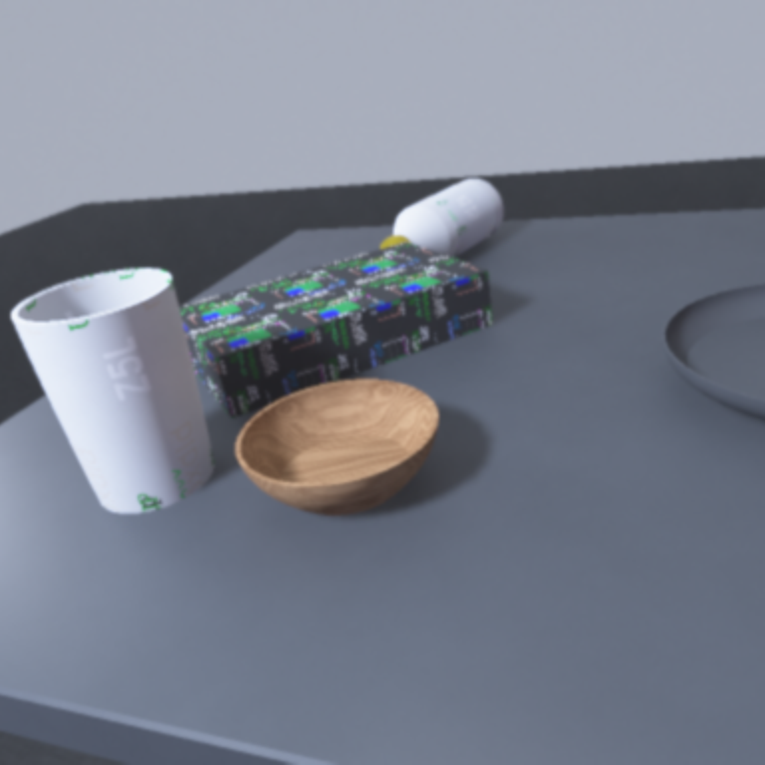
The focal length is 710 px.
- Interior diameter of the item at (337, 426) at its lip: 0.10 meters
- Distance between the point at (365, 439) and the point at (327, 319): 0.11 meters
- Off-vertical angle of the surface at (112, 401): 3°
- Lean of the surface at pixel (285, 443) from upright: 37°
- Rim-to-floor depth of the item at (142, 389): 0.11 meters
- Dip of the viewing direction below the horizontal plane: 26°
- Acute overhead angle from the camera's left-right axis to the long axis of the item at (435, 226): 54°
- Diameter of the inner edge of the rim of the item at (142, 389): 0.07 meters
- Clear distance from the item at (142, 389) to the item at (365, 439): 0.03 meters
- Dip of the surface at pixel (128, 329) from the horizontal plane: 89°
